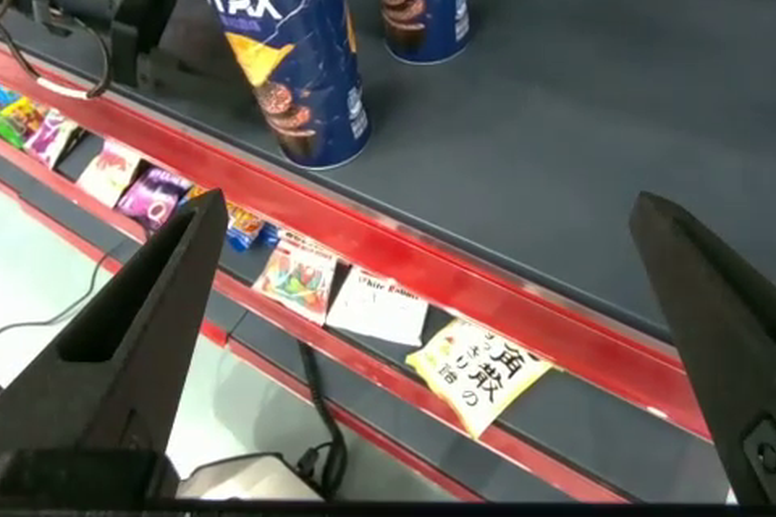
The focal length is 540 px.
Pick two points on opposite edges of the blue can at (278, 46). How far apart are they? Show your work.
Physical size ≈ 6.4 cm
Opposite edges: (234, 55), (353, 33)
Size in pixels = √((353 − 234)² + (55 − 33)²) = 121 px
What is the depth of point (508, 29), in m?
0.399
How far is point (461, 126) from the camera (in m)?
0.351
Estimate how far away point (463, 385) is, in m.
0.643
